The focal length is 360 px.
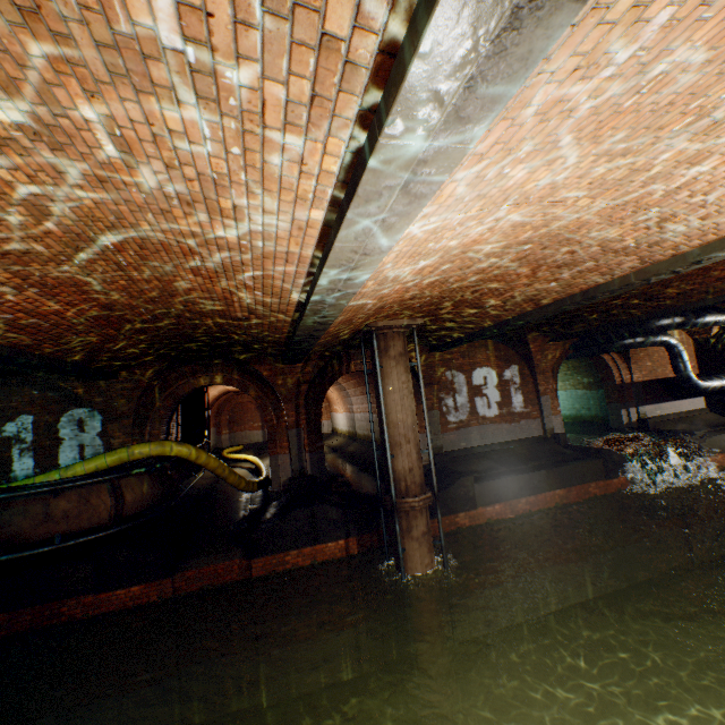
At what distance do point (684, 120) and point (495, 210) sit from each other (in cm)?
146

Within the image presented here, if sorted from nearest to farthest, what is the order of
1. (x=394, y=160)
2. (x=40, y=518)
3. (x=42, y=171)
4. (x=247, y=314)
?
(x=394, y=160)
(x=42, y=171)
(x=247, y=314)
(x=40, y=518)

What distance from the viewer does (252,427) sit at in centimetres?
3128

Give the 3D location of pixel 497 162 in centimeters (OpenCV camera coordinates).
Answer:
(99, -147, 266)

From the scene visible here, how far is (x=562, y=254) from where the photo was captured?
5293 millimetres

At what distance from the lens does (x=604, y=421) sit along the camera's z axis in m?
17.6

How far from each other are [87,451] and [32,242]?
9.42 meters

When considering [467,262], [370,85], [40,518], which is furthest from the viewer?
[40,518]

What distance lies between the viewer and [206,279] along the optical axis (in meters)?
4.63

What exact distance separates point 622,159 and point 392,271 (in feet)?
8.19

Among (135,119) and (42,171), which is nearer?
(135,119)

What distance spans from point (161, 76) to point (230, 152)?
531mm

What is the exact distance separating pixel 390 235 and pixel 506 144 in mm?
1032

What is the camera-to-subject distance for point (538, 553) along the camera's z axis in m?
11.5

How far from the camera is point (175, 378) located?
1128cm

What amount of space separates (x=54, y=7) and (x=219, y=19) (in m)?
0.69

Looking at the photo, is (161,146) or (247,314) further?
(247,314)

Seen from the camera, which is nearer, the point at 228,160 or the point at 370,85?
the point at 370,85

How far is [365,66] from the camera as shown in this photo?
1657 millimetres

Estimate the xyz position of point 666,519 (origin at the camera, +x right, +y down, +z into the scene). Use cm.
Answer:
(1108, 571, 1320)

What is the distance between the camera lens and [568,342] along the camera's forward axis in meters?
14.4

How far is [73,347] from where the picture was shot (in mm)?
6750

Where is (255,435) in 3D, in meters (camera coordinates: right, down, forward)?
(-9.23, 6.30, 31.27)
